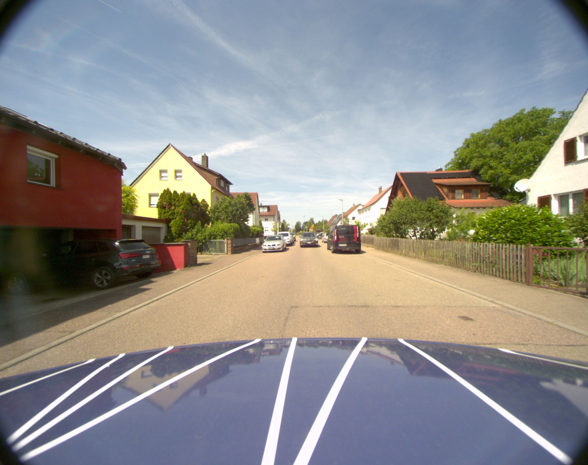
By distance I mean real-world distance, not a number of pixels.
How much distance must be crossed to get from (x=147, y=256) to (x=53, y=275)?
2577 mm

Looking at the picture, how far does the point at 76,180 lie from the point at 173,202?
7.84 metres

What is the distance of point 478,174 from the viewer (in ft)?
87.2

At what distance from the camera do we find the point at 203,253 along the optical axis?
15699mm

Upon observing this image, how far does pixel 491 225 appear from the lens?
6.86m

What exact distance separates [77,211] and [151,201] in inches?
610

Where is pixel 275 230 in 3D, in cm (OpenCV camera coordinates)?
(-514, -106, 5315)

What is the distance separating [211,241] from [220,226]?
155 cm

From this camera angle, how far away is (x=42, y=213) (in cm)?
663

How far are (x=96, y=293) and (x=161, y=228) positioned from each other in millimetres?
9252

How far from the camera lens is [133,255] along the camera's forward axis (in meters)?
7.00

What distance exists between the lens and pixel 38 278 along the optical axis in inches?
257

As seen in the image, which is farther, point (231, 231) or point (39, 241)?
point (231, 231)

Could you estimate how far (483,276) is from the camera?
644 cm

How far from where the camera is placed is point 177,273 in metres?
8.98

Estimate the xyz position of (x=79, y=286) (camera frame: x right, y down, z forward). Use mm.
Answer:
(-6865, 1656, 6584)

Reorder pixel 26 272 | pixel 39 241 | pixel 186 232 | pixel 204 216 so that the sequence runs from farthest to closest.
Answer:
pixel 204 216, pixel 186 232, pixel 39 241, pixel 26 272

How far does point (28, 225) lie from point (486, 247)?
47.8 feet

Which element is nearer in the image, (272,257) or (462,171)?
(272,257)

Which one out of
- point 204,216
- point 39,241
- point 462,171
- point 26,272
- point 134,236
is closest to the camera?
point 26,272

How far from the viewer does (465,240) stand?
31.8 ft

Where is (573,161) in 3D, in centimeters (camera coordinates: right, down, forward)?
(1392, -366, 1032)

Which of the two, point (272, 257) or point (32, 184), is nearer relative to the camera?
point (32, 184)
